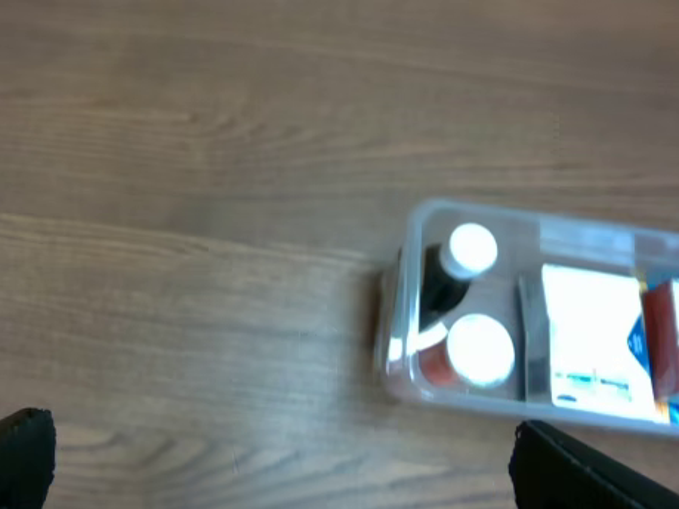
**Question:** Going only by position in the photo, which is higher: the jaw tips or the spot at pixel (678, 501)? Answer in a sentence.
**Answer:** In the photo, the jaw tips appear higher than the spot at pixel (678, 501).

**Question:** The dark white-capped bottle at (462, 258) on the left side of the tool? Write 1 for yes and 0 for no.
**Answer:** 0

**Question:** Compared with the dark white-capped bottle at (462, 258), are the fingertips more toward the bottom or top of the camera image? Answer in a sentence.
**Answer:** The fingertips are closer to the bottom edge than the dark white-capped bottle at (462, 258).

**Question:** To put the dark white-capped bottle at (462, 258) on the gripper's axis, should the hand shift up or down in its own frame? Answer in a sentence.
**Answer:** In gripper coordinates, the vertical direction toward the dark white-capped bottle at (462, 258) is down.

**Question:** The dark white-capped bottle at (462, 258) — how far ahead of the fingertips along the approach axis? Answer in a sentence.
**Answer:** The approach depth from the fingertips to the dark white-capped bottle at (462, 258) is about 19.1 centimetres.

